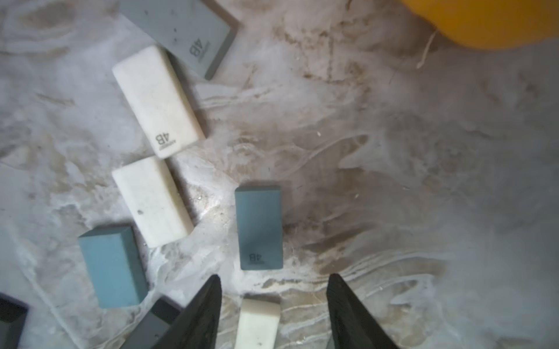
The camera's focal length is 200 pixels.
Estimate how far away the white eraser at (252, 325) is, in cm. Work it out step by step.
Real size ≈ 2.4 cm
Edge pixels: (238, 323), (277, 329)
Size in pixels = √((277 − 238)² + (329 − 323)²) = 39 px
Distance = focal length × real size / size in pixels = 200 × 2.4 / 39 = 12.3 cm
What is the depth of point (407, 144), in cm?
10.6
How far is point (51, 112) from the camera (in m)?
0.103
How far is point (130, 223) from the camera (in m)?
0.116
